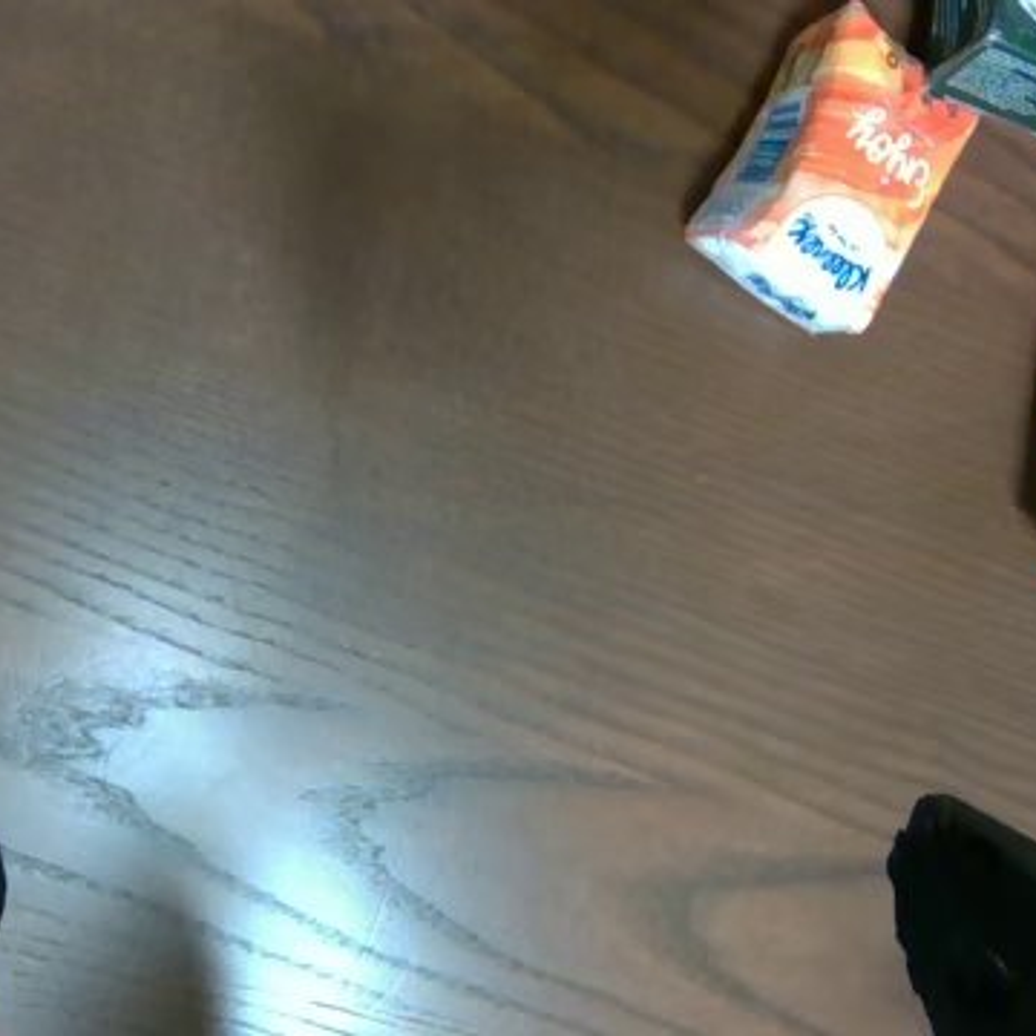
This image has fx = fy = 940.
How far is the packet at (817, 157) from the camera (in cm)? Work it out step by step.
Real size ~ 5.2 cm
Endpoints: (755, 121), (922, 217)
Size in the image = sqrt((922 - 755)**2 + (217 - 121)**2) = 193 px
Distance = focal length * real size / size in the image = 940 * 5.2 / 193 = 25.3 cm
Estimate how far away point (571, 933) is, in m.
0.309
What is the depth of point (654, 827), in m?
0.307
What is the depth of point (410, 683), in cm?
28.9
